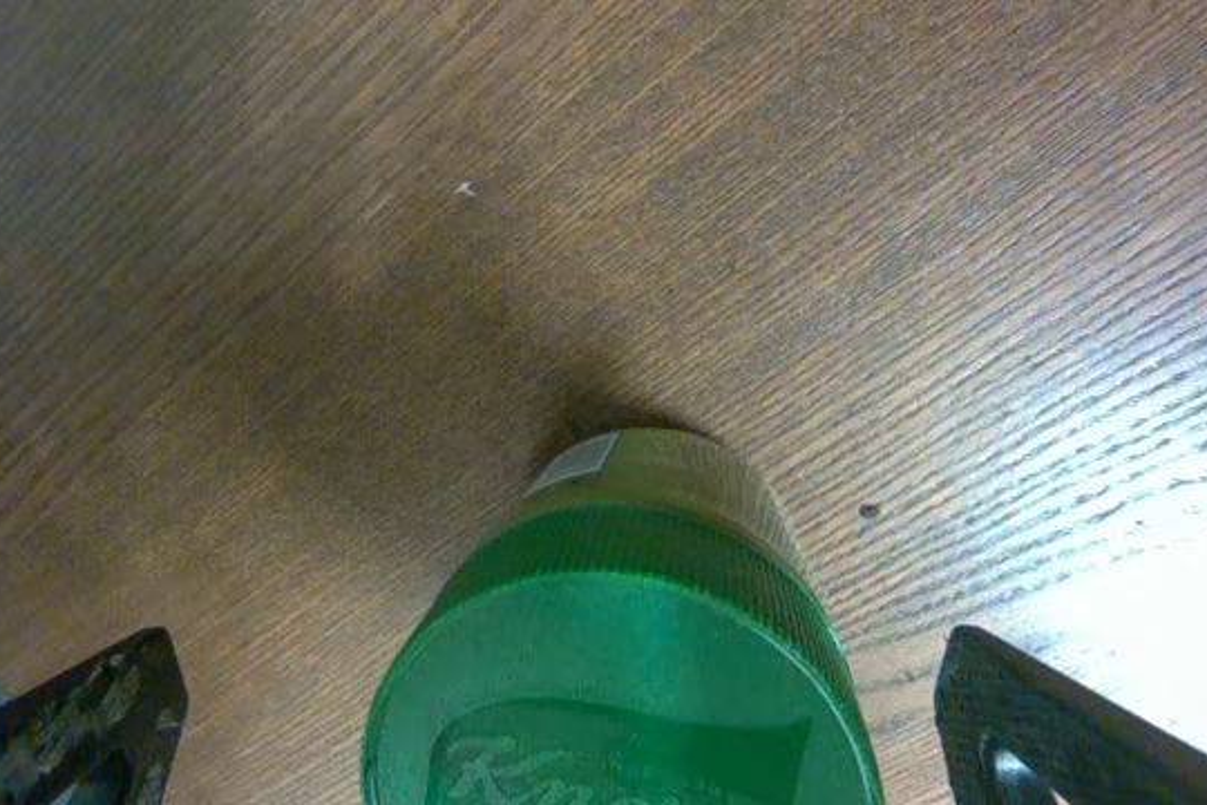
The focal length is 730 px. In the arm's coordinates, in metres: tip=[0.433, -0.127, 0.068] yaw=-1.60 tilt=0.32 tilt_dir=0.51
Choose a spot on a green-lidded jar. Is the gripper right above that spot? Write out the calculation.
Green-lidded jar: at (620, 674)
Where the gripper would land: (564, 666)
Gap right in the image ≈ 0.008 m
Gap up in the image ≈ 0.002 m
Image right, in the arm's axes = (cos(yaw), sin(yaw)) = (cos(-1.60), sin(-1.60)) = (-0.029, -1.000)
Image up, in the arm's axes = (-sin(yaw), cos(yaw)) = (1.000, -0.029)
Move = gap right · image right + gap up · image up = 0.008 · (-0.029, -1.000) + 0.002 · (1.000, -0.029) = (0.002, -0.008) m
Target = tip + move = (0.433, -0.127) + (0.002, -0.008) = (0.435, -0.135) m
Length of the move = √(0.002² + (-0.008)²) = 0.008 m
Lined up (within 0.02 m)? 0.008 < 0.02, so yes
